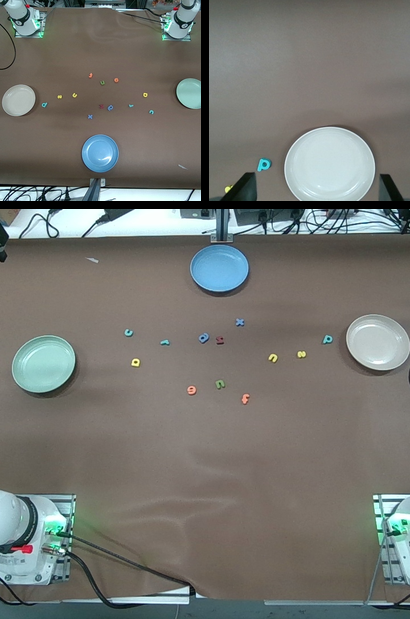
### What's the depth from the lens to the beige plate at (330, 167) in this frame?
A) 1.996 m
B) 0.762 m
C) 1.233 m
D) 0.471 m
D

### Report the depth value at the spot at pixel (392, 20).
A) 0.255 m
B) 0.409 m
B

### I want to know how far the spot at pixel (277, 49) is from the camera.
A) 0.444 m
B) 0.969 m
A

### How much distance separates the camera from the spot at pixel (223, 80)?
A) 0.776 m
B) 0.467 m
B

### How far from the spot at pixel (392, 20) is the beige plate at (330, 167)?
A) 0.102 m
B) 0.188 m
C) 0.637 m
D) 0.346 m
D

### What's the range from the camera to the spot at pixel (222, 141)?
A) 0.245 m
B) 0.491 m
B

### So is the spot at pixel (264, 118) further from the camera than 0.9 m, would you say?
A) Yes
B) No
B

